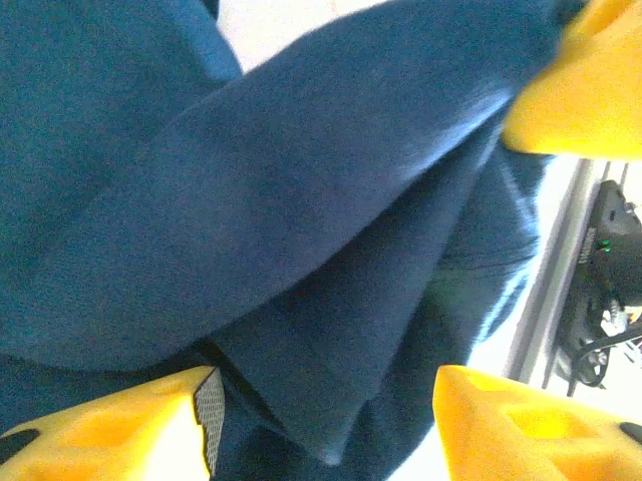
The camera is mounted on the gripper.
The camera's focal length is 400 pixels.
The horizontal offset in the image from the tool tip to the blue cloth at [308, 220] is 0.5 centimetres to the left.
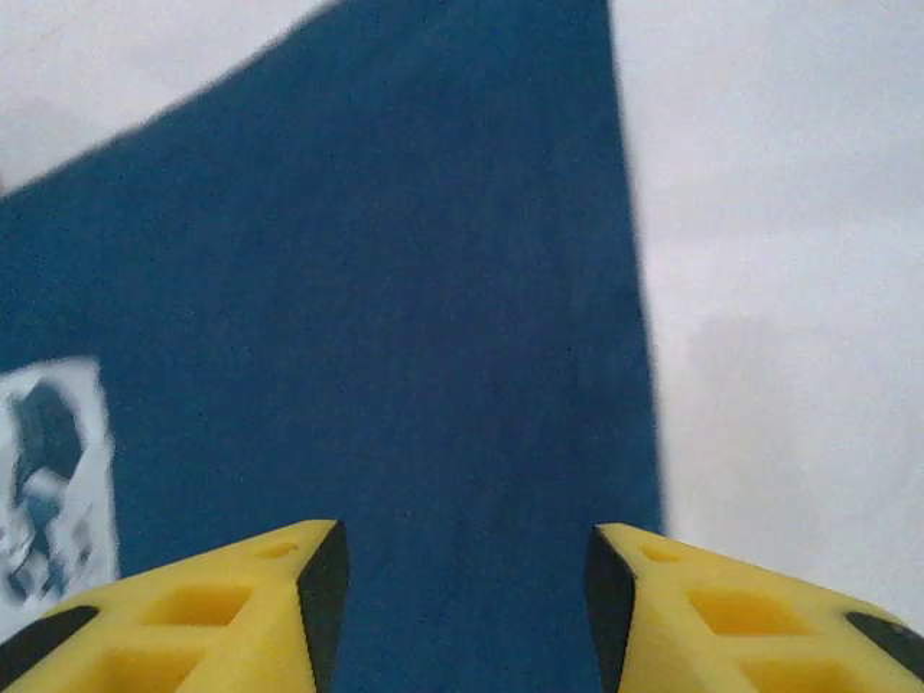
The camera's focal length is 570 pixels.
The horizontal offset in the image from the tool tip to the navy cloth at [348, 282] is 5.1 centimetres to the left.
